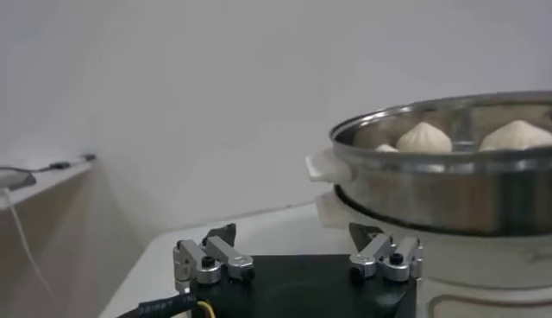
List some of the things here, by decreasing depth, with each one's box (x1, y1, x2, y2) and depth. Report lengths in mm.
black cable: [0, 154, 97, 173]; 628 mm
gray device: [0, 170, 36, 191]; 479 mm
white steamed bun: [396, 122, 452, 153]; 395 mm
white steamed bun: [480, 120, 552, 150]; 323 mm
white electric cooker: [306, 92, 552, 318]; 226 mm
metal steamer pot: [307, 92, 552, 237]; 222 mm

